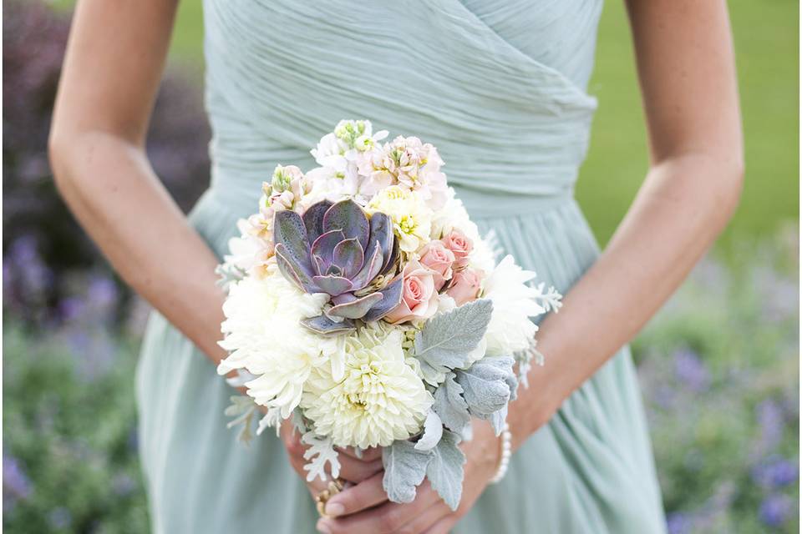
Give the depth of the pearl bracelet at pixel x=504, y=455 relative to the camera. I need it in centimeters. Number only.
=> 112.4
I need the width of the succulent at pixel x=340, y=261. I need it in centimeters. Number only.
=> 9.2
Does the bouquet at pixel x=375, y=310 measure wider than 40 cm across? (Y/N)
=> N
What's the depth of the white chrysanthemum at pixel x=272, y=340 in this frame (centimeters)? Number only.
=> 93.9
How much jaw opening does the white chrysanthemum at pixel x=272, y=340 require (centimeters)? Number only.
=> 9.6
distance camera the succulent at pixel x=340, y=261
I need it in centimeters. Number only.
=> 91.8
